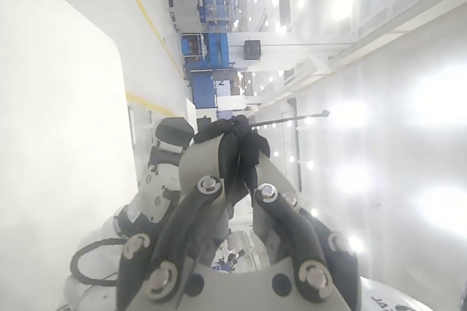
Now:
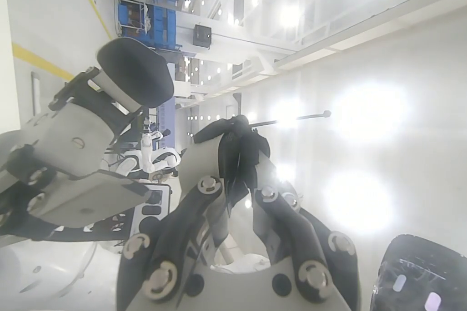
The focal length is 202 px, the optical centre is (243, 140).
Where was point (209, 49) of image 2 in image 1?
[260, 60]
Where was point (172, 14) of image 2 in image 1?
[224, 37]
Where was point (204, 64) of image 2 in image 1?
[256, 75]
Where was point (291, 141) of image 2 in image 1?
[358, 141]
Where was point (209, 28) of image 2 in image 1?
[258, 41]
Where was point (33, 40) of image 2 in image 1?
[128, 81]
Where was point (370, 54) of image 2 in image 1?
[452, 26]
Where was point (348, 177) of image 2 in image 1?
[438, 178]
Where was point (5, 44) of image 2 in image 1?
[121, 87]
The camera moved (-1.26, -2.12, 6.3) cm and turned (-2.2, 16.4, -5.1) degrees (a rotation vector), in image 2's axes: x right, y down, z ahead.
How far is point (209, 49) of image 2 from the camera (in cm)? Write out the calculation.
Match in image 1: (260, 60)
Lens distortion: small
Corrected for the turn = (260, 60) rotated by (2.2, -16.4, 5.1) degrees = (209, 49)
Parallax in x = 209 - 209 = 0 px, too small to triangulate
Depth ~ 558.5 cm
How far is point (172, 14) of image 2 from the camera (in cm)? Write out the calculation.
Match in image 1: (224, 37)
Lens distortion: small
Corrected for the turn = (224, 37) rotated by (2.2, -16.4, 5.1) degrees = (172, 16)
Parallax in y = 16 - 14 = 2 px, too small to triangulate
Depth ~ 483.7 cm
